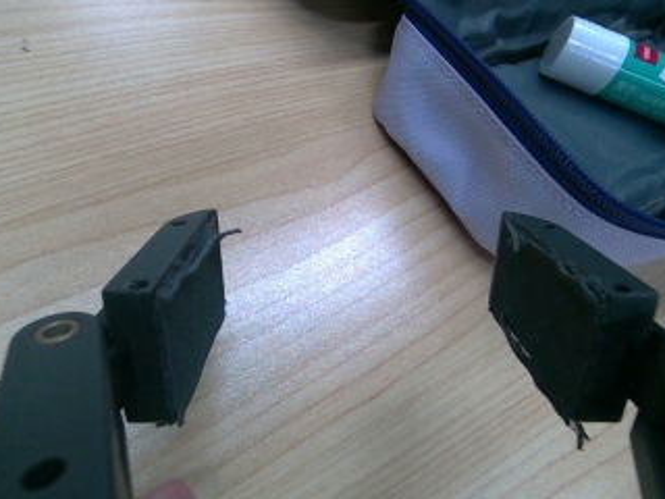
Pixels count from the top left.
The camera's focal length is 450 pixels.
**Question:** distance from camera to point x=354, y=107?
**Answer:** 175 mm

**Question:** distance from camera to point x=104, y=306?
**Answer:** 70 mm

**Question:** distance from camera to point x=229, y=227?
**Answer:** 138 mm

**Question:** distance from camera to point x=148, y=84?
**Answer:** 156 mm

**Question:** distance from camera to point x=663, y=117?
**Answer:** 198 mm

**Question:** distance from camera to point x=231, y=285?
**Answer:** 129 mm

